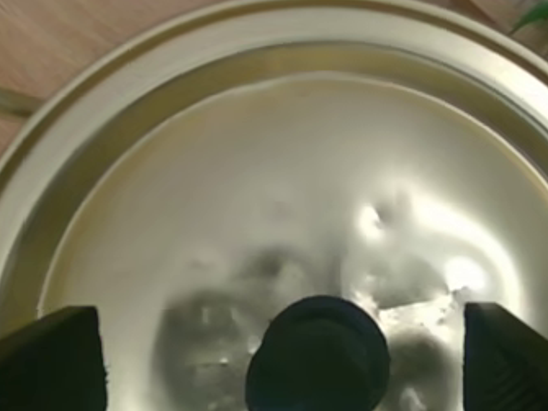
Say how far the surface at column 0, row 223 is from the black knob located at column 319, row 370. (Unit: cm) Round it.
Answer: 8 cm
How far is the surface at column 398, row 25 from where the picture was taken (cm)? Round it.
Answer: 14 cm
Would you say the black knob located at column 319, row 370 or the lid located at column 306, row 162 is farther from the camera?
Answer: the lid
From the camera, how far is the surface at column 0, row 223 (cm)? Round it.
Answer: 15 cm
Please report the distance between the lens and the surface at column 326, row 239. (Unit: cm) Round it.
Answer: 14 cm
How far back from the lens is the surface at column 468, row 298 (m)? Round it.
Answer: 0.14 m
